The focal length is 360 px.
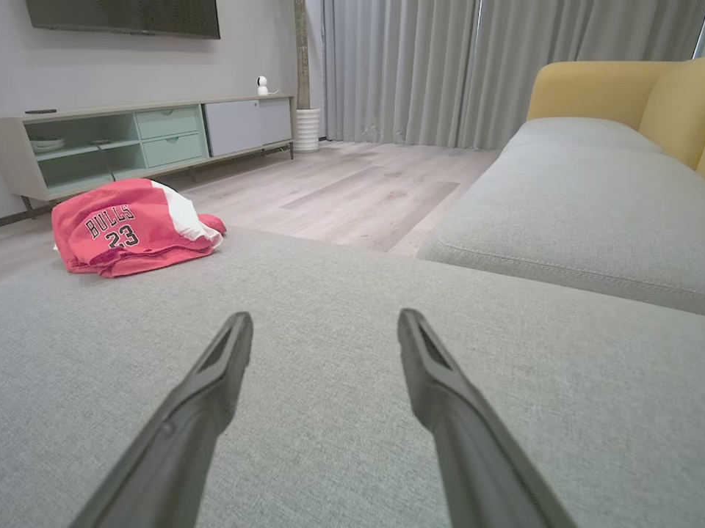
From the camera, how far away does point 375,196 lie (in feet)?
6.982

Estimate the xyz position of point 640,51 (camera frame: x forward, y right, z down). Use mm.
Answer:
(2870, 2127, -1570)

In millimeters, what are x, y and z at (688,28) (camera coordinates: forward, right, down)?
(2700, 2354, -1657)

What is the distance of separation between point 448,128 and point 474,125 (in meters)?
0.244

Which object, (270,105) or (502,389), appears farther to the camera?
(270,105)

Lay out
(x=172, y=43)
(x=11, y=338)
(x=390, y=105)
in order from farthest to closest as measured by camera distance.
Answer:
(x=390, y=105) > (x=172, y=43) > (x=11, y=338)

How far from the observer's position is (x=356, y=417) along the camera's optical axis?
0.216 metres

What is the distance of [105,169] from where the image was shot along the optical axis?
6.263 feet

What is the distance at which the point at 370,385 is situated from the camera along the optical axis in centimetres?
23.8

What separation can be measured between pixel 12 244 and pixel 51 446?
6.156ft

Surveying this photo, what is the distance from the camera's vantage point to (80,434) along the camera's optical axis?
20.7cm

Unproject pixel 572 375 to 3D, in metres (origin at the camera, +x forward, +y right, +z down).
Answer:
(0.251, 0.149, 0.076)

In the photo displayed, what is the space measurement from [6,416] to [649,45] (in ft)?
12.920

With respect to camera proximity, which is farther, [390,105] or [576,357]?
[390,105]

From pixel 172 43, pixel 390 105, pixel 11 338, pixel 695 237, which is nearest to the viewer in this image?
pixel 11 338

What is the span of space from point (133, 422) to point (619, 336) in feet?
1.208

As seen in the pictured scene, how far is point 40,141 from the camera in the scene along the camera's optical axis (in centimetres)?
160.8

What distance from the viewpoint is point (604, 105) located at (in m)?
2.322

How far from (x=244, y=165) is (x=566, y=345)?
119.78 inches

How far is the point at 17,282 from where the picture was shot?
0.397 metres

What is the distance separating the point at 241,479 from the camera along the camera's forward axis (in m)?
0.182

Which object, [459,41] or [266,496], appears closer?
[266,496]

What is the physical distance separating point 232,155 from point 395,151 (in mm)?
1586
